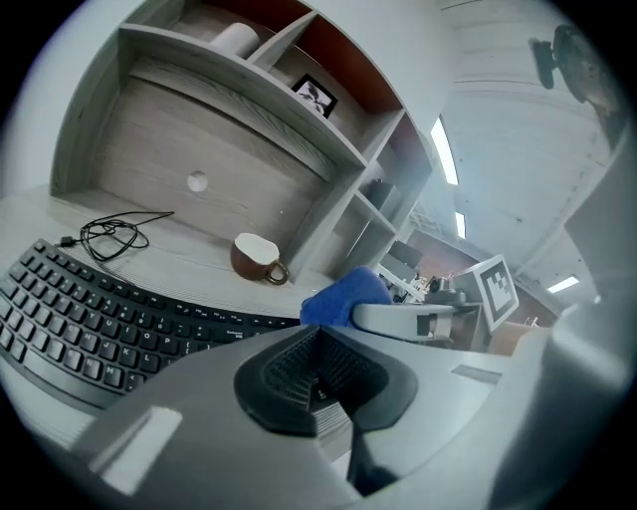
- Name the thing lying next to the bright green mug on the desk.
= The mug is brown and white, not green; a black cable and a keyboard are near it.
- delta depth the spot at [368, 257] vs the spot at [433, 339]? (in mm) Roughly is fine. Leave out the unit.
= 428
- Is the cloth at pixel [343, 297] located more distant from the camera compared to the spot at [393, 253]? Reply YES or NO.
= NO
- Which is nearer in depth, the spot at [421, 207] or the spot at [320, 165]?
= spot at [320, 165]
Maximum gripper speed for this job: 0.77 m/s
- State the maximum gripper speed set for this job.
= 0.77 m/s
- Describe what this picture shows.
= A fisheye view past a gripper shows a desk with a black keyboard, a coiled black cable, a brown and white mug and a blue item beneath grey wooden shelves.
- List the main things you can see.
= Keyboard, black cable, mug, blue cloth-like item, wooden shelves, framed picture, gripper, ceiling lights
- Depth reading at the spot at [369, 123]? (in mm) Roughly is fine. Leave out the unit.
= 356
